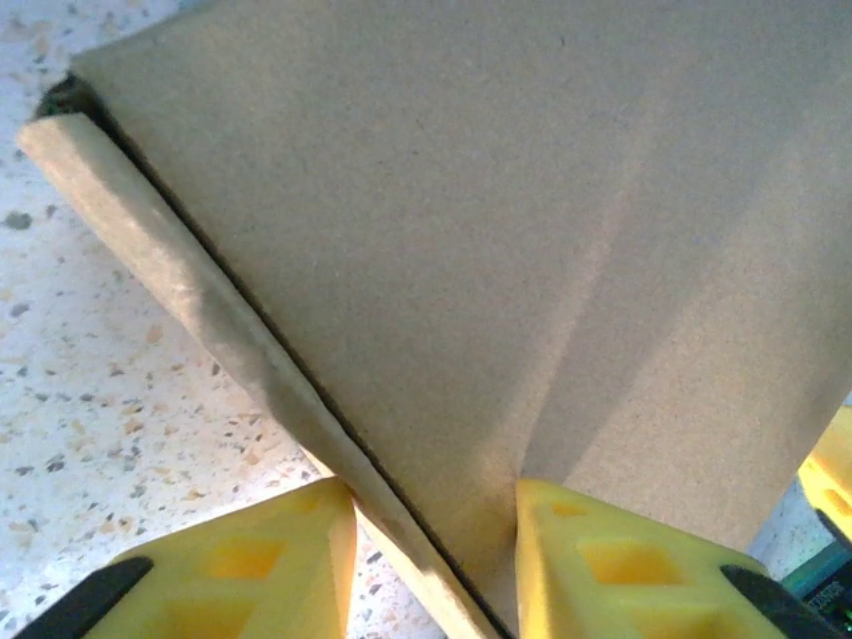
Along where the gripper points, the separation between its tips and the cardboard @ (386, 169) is 0.026 m.
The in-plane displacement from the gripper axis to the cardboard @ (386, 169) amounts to 0.009 m to the left and 0.055 m up.
